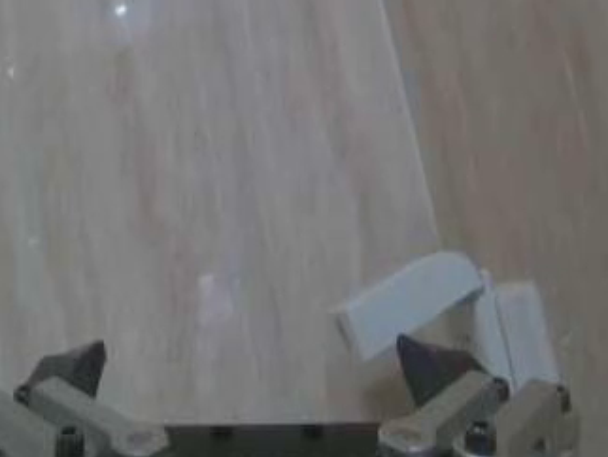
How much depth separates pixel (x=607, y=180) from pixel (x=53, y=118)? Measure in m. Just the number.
0.161

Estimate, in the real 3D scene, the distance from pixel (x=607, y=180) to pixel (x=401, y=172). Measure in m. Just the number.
0.237

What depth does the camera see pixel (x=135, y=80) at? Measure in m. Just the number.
0.627

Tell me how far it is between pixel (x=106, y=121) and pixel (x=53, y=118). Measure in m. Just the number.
0.055

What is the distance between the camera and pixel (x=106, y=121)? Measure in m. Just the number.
0.615

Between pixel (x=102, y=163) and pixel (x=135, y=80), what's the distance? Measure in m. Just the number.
0.076

